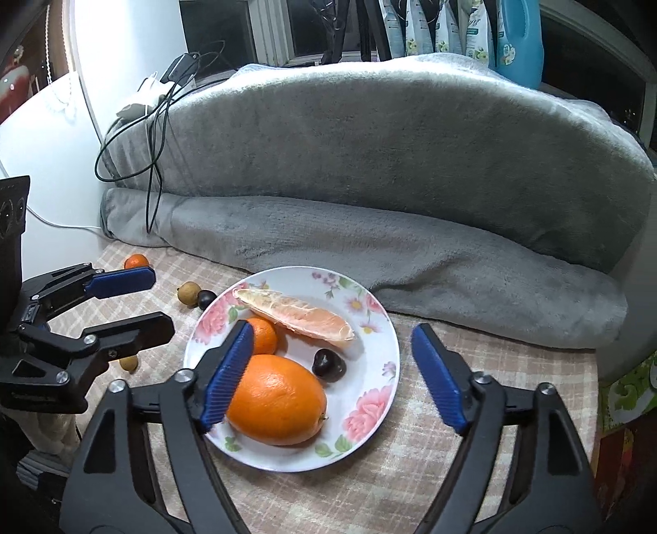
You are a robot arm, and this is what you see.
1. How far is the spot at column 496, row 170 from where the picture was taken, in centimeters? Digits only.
15.5
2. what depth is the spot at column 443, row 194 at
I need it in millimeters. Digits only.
192
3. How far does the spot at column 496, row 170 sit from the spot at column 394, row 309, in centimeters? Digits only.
15.2
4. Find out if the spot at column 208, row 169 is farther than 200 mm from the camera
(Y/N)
Y
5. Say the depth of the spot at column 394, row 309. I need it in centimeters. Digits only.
22.9
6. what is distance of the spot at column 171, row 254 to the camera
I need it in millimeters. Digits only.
331
